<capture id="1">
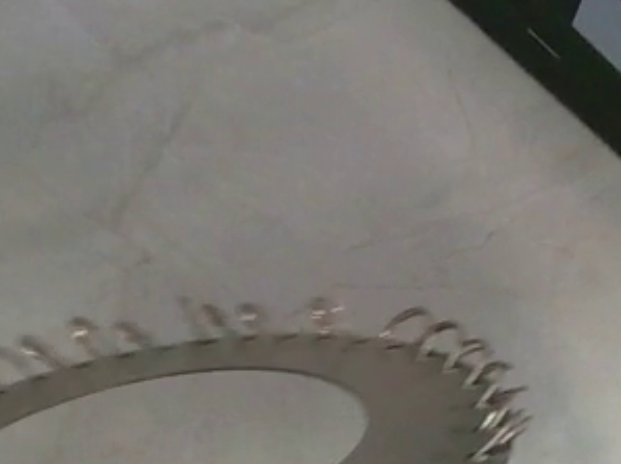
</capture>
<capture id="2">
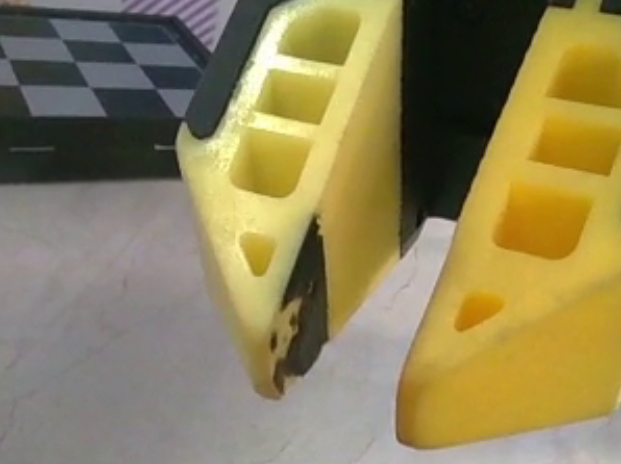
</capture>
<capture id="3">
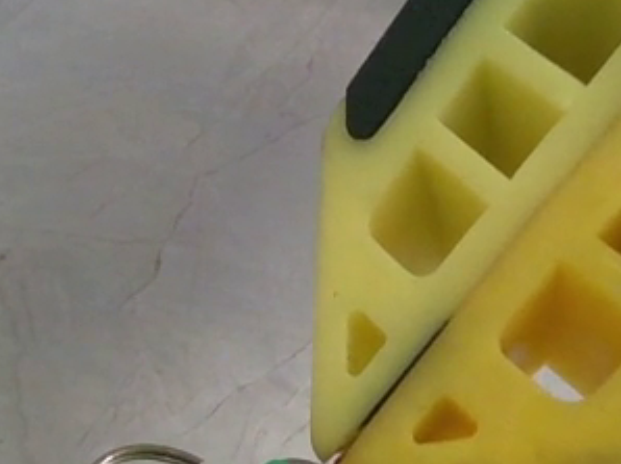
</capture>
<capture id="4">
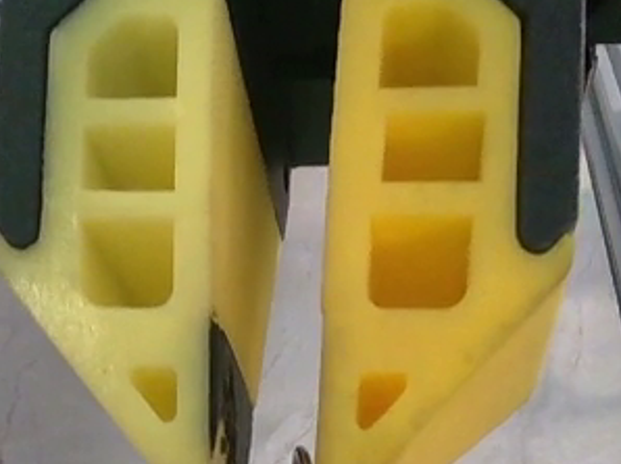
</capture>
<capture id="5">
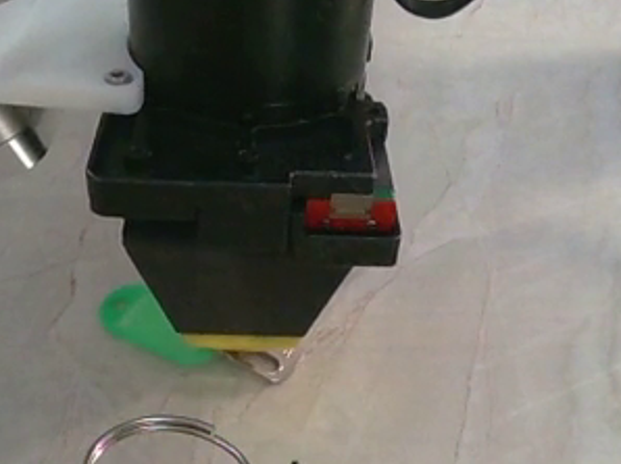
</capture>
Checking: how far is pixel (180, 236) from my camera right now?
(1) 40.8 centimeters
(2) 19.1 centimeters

2

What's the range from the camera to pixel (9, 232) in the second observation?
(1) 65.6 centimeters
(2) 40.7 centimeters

2

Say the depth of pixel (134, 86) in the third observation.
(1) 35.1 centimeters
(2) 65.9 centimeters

1

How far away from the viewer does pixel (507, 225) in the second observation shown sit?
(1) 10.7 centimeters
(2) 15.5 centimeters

1

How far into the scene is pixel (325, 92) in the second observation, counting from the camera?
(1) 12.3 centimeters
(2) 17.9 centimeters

1

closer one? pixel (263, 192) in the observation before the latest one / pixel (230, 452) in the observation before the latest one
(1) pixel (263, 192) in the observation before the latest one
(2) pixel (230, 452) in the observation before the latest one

2

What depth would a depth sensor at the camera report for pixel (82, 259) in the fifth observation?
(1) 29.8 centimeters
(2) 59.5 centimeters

1

